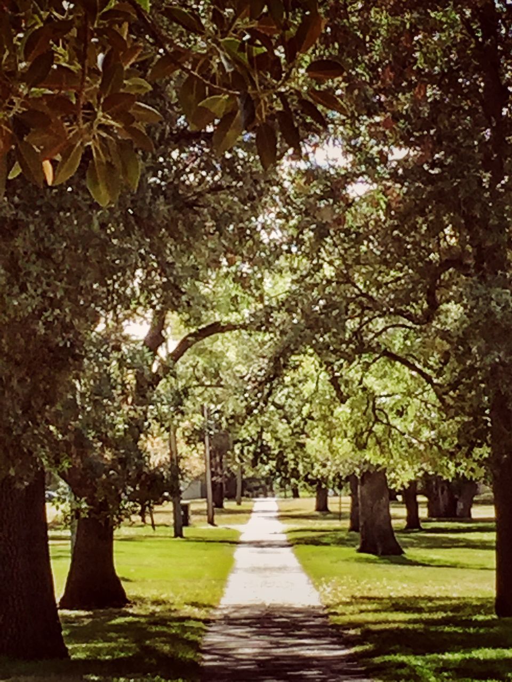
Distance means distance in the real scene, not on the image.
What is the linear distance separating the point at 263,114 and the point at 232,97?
21cm

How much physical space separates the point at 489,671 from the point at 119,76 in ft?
36.6

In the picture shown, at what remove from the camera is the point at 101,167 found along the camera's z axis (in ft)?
12.3

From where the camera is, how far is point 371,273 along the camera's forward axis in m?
16.9

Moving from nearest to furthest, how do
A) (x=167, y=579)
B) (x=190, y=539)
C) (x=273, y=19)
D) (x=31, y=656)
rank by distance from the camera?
(x=273, y=19) → (x=31, y=656) → (x=167, y=579) → (x=190, y=539)

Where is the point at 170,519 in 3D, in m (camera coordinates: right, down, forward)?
(-5.28, 11.07, 69.69)

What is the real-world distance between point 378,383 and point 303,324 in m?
13.4

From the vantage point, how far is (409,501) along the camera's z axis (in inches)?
2181

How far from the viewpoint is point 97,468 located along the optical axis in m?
15.7

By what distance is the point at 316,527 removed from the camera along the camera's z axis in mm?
60812

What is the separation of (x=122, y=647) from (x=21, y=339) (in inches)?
293

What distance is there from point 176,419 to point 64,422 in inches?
315

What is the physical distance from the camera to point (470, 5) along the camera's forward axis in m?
13.6

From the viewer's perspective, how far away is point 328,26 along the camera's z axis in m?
11.6

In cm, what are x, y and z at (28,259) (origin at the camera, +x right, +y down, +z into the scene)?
(-197, -71, 970)

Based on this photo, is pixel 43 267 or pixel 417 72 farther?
pixel 417 72

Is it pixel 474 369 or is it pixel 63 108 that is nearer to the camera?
pixel 63 108

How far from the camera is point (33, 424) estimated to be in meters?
10.7

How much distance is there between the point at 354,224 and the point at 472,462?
675 centimetres

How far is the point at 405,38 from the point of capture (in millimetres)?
12312

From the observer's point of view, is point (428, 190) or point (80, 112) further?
point (428, 190)

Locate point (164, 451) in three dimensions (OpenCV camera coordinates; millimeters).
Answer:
(-5346, 6431, 65250)

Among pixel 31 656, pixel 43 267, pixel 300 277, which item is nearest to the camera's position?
pixel 43 267
